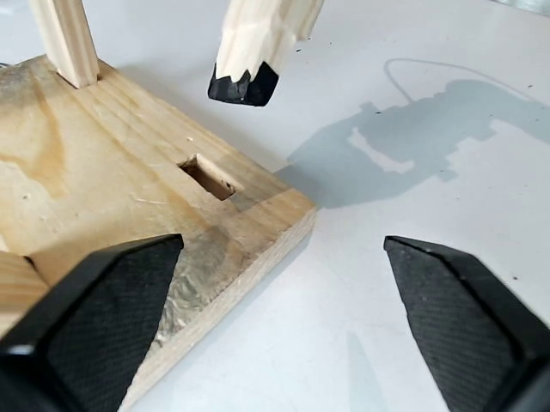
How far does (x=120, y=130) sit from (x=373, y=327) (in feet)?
0.58

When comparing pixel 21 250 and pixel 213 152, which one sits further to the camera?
pixel 213 152

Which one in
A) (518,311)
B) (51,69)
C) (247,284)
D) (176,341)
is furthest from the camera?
(51,69)

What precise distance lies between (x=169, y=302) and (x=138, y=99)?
0.15 metres

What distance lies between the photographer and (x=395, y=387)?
10.9 centimetres

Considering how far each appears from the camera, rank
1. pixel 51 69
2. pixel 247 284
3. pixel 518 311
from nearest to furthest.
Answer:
pixel 518 311, pixel 247 284, pixel 51 69

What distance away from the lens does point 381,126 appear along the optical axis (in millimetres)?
212

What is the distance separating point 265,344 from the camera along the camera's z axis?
118 mm

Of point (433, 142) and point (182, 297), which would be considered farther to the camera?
point (433, 142)

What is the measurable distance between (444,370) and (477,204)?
0.14 meters

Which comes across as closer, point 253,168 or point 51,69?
point 253,168

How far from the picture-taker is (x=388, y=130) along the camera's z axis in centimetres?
20.9

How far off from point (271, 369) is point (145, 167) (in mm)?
118

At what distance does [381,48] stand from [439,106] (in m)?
0.11

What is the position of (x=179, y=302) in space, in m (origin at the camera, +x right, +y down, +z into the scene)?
(-0.037, 0.029, 0.096)

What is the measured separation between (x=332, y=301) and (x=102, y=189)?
12.4 centimetres

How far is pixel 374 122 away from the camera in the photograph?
0.21 m

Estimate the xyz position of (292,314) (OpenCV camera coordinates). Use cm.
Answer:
(0.6, 4.4, 12.6)

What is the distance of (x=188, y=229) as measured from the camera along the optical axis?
0.370 feet

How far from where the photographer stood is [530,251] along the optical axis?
150 millimetres

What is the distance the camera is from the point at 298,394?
0.11 m

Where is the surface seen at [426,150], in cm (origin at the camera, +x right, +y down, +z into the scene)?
(11.0, -5.5, 19.7)

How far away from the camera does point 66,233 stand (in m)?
0.11
